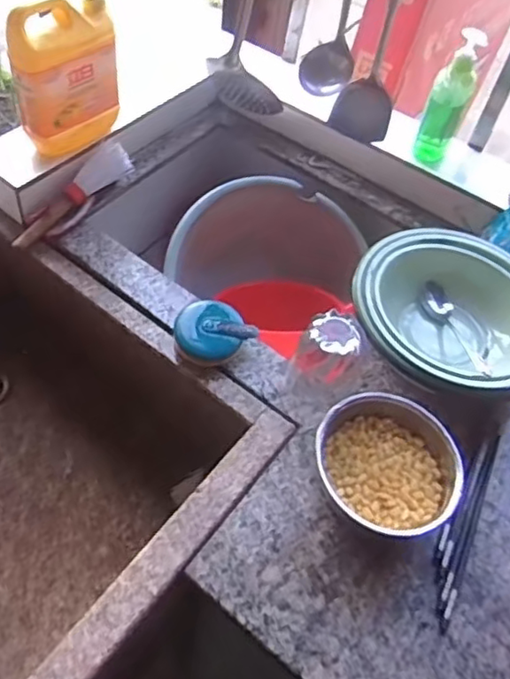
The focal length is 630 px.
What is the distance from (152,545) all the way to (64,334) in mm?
442

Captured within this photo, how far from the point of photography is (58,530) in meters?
0.873

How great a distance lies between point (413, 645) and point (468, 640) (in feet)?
0.183

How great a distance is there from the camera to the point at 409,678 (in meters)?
0.639

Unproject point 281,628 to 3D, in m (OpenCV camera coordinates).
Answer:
(0.023, 0.264, 0.646)

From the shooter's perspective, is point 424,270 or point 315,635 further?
point 424,270

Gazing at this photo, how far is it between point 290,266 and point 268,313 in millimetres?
167

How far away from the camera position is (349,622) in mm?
657

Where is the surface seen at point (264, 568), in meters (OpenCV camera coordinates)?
(0.008, 0.222, 0.673)

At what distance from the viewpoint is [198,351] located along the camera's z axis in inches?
30.92

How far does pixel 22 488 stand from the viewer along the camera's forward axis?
89.8cm

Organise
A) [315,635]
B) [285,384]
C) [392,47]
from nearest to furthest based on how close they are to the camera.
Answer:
[315,635] → [285,384] → [392,47]

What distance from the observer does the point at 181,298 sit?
0.841m

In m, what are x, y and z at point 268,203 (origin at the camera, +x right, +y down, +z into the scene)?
(0.025, -0.256, 1.145)

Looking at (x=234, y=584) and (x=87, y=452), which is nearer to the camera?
(x=234, y=584)

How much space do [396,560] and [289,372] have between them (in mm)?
230

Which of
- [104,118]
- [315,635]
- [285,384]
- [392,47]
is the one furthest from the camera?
[392,47]

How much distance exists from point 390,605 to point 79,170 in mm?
664

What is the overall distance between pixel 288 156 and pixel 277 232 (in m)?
0.176

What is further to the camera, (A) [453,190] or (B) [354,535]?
(A) [453,190]

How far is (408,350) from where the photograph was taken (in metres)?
0.743

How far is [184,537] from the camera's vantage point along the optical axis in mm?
673

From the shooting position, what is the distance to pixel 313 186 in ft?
3.328
